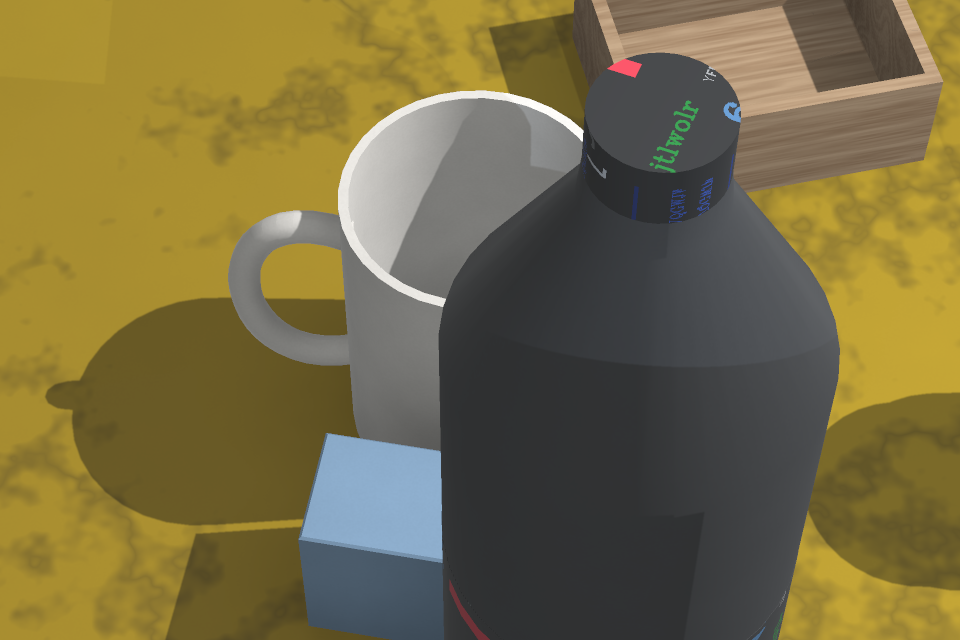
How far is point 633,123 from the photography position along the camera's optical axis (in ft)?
1.479

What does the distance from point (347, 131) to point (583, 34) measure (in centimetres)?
9.3

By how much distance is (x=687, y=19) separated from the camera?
87.6 cm

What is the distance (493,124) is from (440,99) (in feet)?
0.066

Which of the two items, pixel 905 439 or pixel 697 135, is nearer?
pixel 697 135

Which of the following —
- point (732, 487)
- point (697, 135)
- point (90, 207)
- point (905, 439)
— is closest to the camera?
point (697, 135)

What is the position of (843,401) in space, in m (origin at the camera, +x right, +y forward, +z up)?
(0.121, 0.785, -0.027)

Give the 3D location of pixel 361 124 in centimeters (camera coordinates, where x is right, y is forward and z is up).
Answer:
(-4.3, 85.3, 7.1)

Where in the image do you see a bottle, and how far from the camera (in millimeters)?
[633, 388], 478 millimeters

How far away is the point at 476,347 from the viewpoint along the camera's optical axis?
500mm

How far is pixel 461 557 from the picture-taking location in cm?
55.4

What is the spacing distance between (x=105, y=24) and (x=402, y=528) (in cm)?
28.0

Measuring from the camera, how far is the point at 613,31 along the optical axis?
0.821 metres

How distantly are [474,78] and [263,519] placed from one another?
0.650 feet

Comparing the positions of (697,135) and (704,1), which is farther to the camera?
(704,1)

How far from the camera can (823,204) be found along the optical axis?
0.832 m

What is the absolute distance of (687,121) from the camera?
45.1 cm

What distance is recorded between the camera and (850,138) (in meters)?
0.823
